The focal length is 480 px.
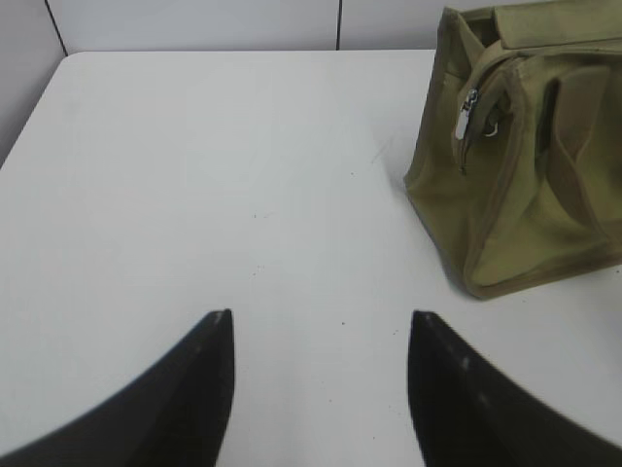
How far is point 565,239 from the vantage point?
401 mm

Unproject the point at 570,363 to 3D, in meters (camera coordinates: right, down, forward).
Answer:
(0.203, 0.114, 0.378)

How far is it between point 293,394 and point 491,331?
0.171m

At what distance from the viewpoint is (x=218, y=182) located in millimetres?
512

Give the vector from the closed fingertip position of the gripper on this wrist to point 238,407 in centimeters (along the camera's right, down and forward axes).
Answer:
(-5.6, 10.7, 23.3)

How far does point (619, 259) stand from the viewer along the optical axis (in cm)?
43.9

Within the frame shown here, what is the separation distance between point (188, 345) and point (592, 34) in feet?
1.186

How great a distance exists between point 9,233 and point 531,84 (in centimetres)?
46.6

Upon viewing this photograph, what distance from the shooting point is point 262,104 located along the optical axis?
0.606 meters

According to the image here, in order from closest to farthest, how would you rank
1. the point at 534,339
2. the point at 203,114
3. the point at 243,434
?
the point at 243,434
the point at 534,339
the point at 203,114

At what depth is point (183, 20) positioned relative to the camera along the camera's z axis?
0.676 metres

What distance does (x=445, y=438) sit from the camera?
0.091 m

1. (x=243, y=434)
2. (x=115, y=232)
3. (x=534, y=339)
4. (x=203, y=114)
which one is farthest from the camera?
(x=203, y=114)

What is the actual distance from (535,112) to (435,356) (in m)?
0.261

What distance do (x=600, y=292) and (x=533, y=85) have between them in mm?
223

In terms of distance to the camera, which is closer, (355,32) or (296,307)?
(296,307)

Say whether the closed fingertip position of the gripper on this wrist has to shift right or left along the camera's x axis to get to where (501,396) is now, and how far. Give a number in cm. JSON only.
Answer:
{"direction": "right", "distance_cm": 2.9}

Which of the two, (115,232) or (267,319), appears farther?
(115,232)

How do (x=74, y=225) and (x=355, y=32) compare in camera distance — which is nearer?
(x=74, y=225)

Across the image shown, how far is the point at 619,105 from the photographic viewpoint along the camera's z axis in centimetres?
32.6

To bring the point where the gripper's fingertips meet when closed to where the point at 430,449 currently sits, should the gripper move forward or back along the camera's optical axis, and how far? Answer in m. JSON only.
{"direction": "back", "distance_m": 0.019}

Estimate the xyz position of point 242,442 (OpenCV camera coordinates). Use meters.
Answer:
(-0.048, 0.157, 0.337)

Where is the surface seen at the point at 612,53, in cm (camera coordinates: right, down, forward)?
(19.1, -10.3, 30.5)

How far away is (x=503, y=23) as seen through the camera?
0.343 m

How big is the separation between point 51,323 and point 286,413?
0.208m

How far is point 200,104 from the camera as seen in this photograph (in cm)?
60.5

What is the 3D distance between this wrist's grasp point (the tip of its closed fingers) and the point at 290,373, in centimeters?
26.6
